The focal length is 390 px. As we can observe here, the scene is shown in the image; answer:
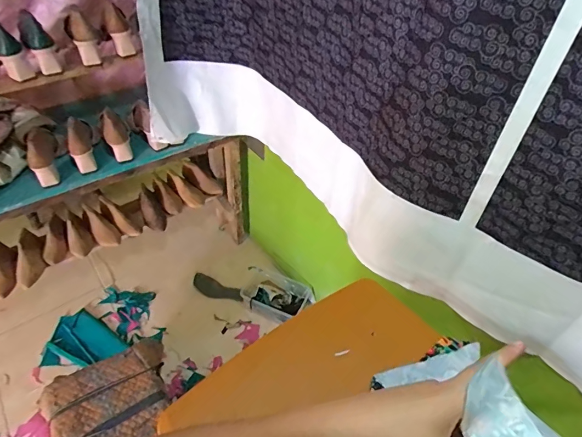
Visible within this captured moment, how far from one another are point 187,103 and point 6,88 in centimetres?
43.0

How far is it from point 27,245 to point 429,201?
132.1 centimetres

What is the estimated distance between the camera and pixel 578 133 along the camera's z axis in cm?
51.8

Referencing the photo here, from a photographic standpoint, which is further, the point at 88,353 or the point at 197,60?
the point at 88,353

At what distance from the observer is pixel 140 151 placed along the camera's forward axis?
3.816 feet

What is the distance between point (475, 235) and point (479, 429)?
49.1 cm

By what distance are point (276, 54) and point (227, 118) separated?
28.1 centimetres

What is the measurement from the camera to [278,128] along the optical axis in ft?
4.066

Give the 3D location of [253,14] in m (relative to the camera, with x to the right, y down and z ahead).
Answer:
(-0.099, -0.537, 1.038)

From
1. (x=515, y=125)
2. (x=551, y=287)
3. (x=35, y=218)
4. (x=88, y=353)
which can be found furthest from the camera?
(x=35, y=218)

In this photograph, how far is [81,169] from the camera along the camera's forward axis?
1.074 meters

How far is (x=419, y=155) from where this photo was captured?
0.696 meters

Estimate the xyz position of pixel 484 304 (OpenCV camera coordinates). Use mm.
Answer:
(391, 175, 788)

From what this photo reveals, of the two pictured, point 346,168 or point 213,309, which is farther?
point 213,309

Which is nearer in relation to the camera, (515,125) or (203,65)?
(515,125)

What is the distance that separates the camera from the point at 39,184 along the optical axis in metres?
1.044

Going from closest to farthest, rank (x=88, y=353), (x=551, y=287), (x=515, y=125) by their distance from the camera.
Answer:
1. (x=515, y=125)
2. (x=551, y=287)
3. (x=88, y=353)

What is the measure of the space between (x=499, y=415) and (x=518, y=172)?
435 millimetres

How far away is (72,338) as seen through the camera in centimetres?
136.0

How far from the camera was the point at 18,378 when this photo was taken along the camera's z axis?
1295 mm

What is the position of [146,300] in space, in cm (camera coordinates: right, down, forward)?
(-54.3, 30.9, 148.6)

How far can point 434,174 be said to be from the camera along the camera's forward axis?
695 mm

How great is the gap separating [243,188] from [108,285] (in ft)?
2.108
